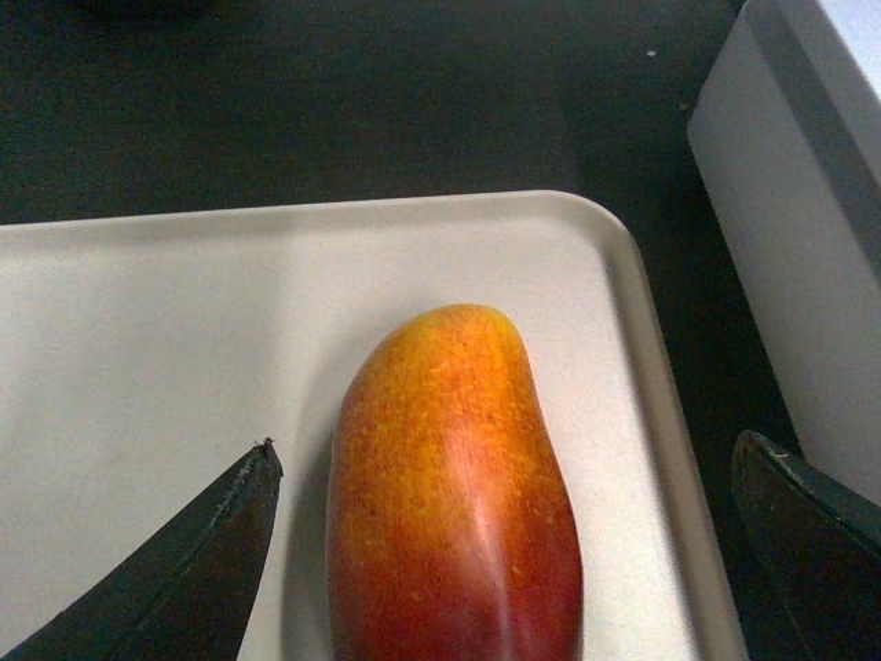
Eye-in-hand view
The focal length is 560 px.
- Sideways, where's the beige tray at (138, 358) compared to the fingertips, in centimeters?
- Just about 11.9 centimeters to the left.
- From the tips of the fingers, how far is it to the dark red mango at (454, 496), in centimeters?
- 1.7 centimeters away.
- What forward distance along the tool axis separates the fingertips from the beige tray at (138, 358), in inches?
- 3.6 inches ahead.
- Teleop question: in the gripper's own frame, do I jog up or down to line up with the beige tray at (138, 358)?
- It's down.
